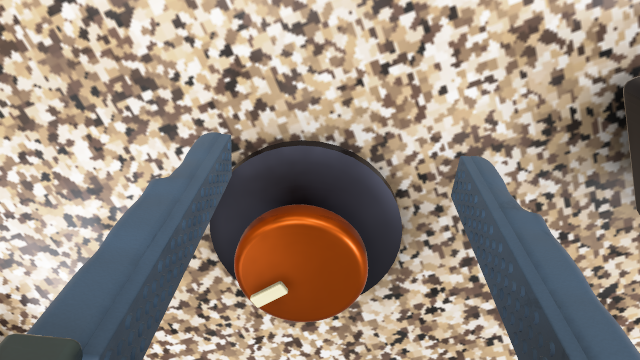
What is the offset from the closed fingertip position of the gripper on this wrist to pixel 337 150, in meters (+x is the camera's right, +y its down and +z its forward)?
(-0.001, -0.007, 0.030)

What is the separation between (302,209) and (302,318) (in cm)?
5.2

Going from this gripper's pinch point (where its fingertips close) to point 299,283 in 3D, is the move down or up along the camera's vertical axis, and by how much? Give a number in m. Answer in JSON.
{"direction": "down", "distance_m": 0.048}

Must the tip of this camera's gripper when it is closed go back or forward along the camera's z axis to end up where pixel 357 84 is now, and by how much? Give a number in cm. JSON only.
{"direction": "forward", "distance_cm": 2.2}

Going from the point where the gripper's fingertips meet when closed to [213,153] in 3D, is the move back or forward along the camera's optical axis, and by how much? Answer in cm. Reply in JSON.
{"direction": "back", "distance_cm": 1.9}

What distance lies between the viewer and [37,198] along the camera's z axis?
8.72 inches

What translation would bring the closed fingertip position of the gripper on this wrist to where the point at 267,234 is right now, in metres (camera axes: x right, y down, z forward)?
(-0.029, 0.027, 0.014)

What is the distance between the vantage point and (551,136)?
0.645 ft

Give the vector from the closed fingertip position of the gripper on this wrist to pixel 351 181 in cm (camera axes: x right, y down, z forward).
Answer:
(0.5, 0.6, 3.3)

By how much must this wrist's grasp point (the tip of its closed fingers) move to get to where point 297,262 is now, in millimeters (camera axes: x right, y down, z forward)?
(-17, 39, 20)

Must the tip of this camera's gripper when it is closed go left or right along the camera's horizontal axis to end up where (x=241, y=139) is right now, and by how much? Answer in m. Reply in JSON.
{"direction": "left", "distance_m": 0.043}

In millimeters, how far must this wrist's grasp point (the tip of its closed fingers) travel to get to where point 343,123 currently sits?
35

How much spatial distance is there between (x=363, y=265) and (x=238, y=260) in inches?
2.00

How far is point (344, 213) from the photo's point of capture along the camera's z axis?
0.209 metres

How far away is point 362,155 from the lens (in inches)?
8.04

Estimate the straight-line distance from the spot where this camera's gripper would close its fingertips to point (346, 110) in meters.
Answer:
0.036

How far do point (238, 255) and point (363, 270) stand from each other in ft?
0.168

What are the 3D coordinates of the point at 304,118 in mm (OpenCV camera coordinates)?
(-7, -26, 197)

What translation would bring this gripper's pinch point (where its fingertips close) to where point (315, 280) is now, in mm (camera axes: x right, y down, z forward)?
(-10, 47, 24)

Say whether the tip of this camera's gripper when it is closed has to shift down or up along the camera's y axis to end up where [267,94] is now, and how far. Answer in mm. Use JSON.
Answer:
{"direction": "up", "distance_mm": 30}
